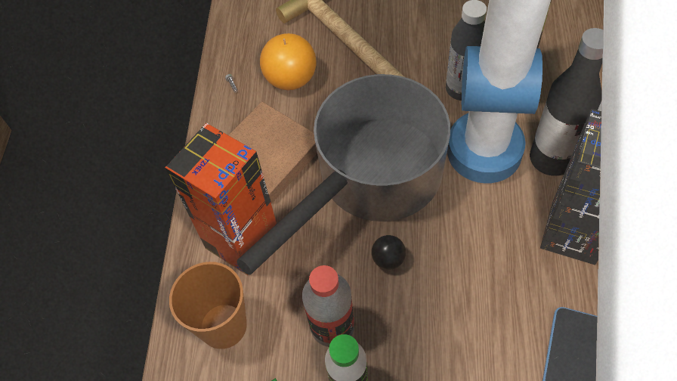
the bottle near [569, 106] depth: 81.5 centimetres.
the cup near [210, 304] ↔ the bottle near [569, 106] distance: 48.6 centimetres.
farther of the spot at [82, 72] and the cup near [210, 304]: The spot at [82, 72].
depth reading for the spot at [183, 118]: 207.6 centimetres.
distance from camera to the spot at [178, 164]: 74.2 centimetres.
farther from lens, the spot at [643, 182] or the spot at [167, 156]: The spot at [167, 156].
